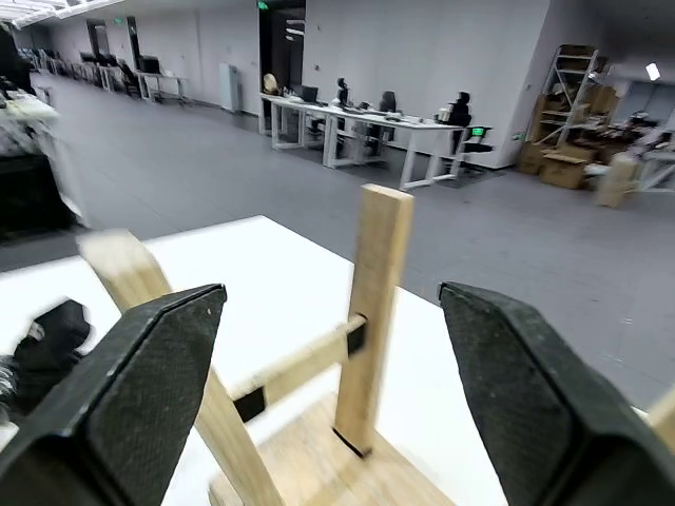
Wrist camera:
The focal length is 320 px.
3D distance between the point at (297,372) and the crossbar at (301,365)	0.5 cm
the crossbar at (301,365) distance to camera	19.8 cm
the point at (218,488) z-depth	26.8 cm
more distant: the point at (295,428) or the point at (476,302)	The point at (295,428)
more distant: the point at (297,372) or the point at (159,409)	The point at (297,372)
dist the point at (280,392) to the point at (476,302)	14.3 cm
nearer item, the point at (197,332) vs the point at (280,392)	The point at (197,332)
